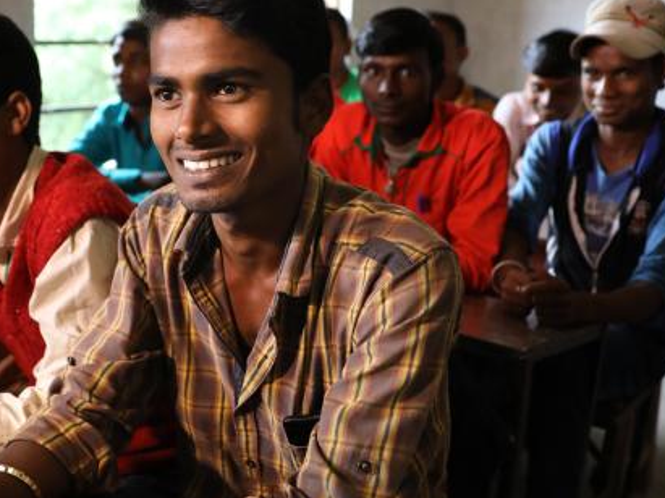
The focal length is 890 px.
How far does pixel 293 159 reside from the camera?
1230mm

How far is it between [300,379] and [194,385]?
181 mm

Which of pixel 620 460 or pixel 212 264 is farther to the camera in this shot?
pixel 620 460

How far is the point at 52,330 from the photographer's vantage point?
4.60 ft

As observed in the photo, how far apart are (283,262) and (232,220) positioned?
114 mm

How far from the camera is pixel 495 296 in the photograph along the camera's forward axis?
2.32m

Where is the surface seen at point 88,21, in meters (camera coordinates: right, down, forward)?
(-1.23, -1.15, 4.40)

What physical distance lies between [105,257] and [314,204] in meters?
0.42

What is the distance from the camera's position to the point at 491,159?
262cm

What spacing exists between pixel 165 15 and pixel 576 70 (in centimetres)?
291

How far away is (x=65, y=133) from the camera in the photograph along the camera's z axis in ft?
14.5

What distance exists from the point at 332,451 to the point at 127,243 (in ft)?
1.62

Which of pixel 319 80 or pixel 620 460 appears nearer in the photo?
pixel 319 80

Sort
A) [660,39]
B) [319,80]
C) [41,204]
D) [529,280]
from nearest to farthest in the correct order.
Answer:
[319,80] → [41,204] → [529,280] → [660,39]

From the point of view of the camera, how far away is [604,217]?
2598mm

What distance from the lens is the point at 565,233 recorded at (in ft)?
8.87

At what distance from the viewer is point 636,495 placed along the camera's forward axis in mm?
3227

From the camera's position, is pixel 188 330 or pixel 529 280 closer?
pixel 188 330

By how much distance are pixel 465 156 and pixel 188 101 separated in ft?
5.21

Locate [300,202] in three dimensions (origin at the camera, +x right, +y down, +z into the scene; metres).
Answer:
(-0.05, -0.06, 1.24)

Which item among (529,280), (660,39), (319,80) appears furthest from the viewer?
(660,39)

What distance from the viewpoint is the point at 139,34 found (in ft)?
12.2

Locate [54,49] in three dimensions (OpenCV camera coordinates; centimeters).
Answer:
(-136, -98, 425)
